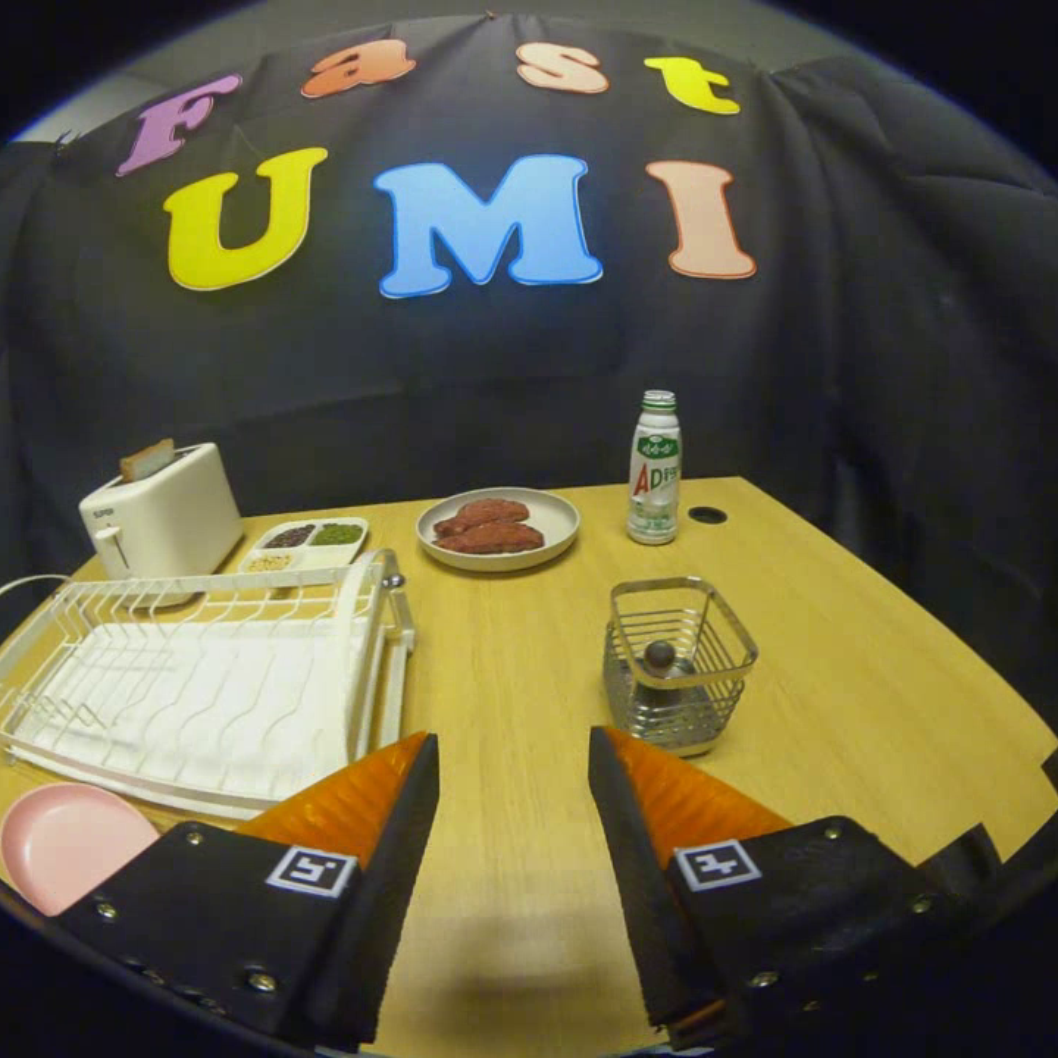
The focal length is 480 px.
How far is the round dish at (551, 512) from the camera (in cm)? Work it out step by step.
Actual size ≈ 20.9 cm
Opposite edges: (418, 536), (579, 522)
Size in the image = √((579 − 418)² + (536 − 522)²) = 162 px
Depth = focal length × actual size / size in the image = 480 × 20.9 / 162 = 61.9 cm
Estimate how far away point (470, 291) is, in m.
0.651
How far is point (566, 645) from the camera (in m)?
0.404
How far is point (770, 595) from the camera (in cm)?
45.4
